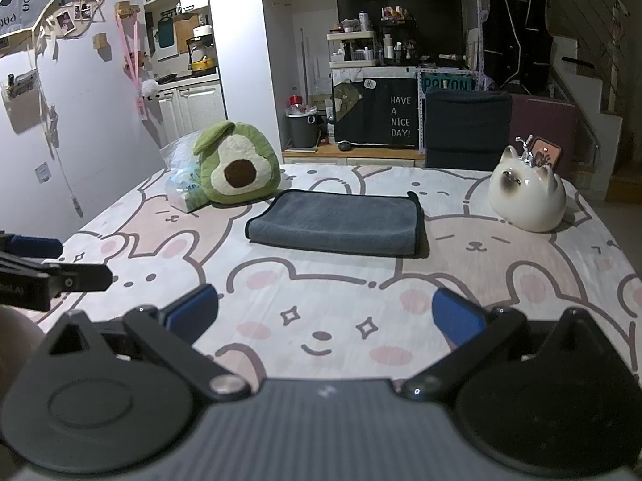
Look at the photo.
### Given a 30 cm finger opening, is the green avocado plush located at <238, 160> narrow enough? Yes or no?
Yes.

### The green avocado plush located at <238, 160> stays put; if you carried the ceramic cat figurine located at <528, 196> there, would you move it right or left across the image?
left

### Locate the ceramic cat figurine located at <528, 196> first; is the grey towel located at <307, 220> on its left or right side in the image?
left

